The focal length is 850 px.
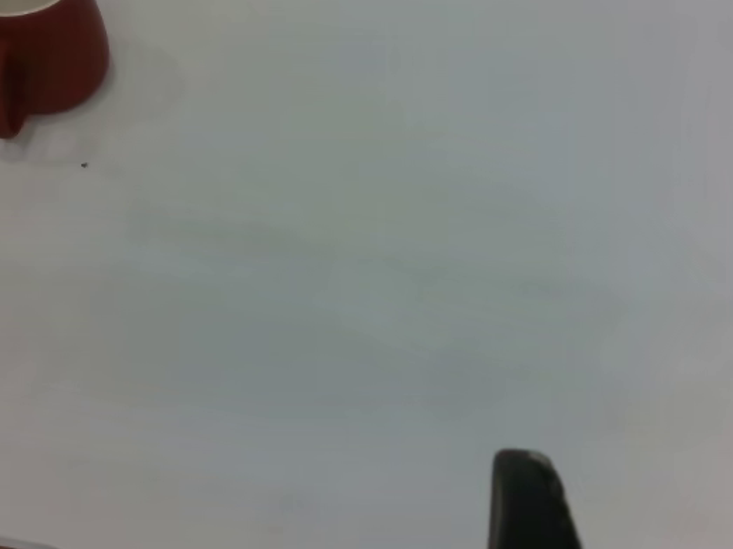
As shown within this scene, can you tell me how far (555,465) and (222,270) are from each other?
0.224 metres

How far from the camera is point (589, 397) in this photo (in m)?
0.489

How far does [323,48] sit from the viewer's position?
0.622 m

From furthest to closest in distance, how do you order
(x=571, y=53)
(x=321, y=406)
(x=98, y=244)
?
(x=571, y=53), (x=98, y=244), (x=321, y=406)

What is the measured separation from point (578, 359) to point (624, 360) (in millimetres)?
27

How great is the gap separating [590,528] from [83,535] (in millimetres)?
260

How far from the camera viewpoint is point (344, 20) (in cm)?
63.8

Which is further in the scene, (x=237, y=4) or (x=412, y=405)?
(x=237, y=4)

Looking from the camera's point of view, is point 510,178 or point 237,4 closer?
point 510,178

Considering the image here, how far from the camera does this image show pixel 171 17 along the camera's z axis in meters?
0.629

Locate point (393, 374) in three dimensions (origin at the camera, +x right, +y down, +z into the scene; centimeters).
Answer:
(1.5, 5.8, 48.9)

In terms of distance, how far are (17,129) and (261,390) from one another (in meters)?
0.241

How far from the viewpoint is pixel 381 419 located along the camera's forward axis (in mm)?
474

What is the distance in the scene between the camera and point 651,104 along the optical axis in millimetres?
611

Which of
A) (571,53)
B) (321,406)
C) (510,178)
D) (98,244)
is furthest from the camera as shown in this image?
(571,53)

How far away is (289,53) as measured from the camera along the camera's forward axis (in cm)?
61.6

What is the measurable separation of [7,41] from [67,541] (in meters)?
0.296

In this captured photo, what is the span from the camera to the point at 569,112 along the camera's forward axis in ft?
1.976

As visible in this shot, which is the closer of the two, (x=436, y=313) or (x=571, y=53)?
(x=436, y=313)

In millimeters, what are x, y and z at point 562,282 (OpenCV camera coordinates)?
(121, 5, 528)

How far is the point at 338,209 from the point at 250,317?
9.5 cm

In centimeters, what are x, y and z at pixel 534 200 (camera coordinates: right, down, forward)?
(11.0, -4.8, 56.0)

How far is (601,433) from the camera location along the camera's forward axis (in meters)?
0.477
